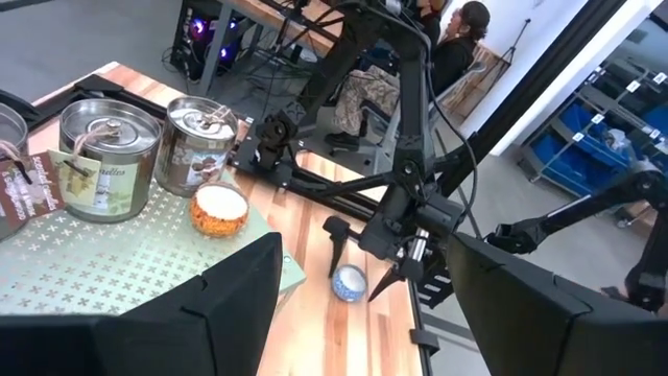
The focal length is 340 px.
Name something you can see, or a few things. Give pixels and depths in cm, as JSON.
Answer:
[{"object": "orange-rimmed candle", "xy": [218, 209], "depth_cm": 37.1}, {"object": "tins", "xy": [104, 157], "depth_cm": 28.0}]

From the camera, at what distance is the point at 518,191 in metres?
3.841

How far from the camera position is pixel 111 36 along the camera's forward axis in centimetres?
253.7

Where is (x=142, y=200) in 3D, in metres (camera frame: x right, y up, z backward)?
(-0.204, -0.009, -0.354)

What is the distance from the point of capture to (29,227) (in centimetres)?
30.1

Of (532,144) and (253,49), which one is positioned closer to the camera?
(253,49)

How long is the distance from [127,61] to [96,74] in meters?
1.985

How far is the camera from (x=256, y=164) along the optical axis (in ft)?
2.353

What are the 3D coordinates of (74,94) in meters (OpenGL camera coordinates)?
(-0.529, 0.196, -0.676)

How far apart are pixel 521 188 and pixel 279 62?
3.090 metres

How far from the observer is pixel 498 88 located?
4.293m

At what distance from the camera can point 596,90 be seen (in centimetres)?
390.3

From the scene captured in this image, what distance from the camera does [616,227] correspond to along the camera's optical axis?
427.2 cm

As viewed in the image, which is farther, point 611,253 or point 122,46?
point 611,253

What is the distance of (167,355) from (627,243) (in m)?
5.344

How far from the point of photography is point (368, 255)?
720mm

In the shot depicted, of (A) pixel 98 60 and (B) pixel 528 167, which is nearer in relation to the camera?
(A) pixel 98 60

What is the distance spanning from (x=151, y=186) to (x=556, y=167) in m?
4.909
